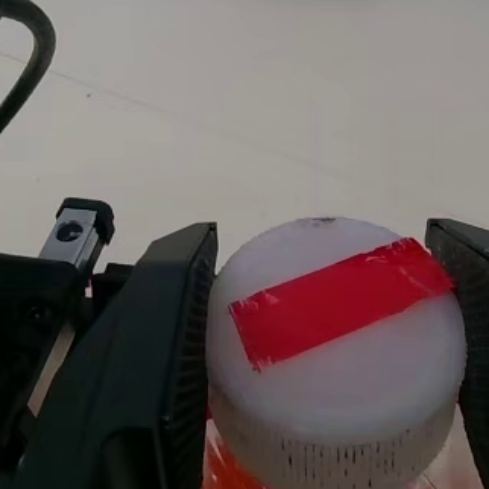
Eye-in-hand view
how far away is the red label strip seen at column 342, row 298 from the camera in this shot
8.3cm.
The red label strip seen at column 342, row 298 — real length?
3.0cm.
